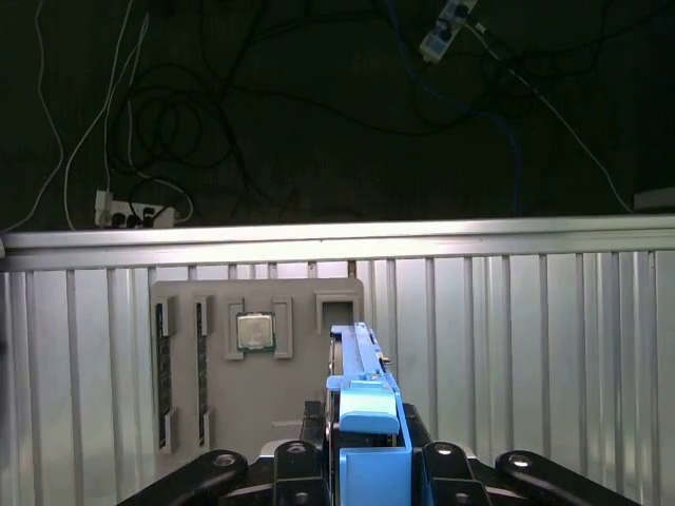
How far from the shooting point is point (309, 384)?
1.351ft

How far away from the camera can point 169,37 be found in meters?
1.222

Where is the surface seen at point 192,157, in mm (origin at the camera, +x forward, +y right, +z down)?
(1231, -430, -300)

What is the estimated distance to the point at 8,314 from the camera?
40.5 cm

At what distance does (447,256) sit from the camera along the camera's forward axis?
0.428 m

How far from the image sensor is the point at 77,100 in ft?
4.010

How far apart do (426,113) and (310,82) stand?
1.181ft

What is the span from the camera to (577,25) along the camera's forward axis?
127.1cm

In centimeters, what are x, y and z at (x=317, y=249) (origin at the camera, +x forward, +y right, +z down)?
(42.1, -2.0, -0.9)

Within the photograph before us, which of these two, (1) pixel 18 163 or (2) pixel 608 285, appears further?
(1) pixel 18 163

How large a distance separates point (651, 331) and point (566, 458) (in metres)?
0.162

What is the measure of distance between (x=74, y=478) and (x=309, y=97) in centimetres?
109.7

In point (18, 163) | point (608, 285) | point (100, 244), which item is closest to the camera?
point (100, 244)

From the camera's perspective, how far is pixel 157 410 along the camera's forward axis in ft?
1.248

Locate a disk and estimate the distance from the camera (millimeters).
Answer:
(367, 406), 127 millimeters

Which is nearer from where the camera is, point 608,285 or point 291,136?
point 608,285

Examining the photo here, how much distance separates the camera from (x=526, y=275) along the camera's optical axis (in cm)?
43.2

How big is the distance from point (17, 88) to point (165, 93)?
0.433 m
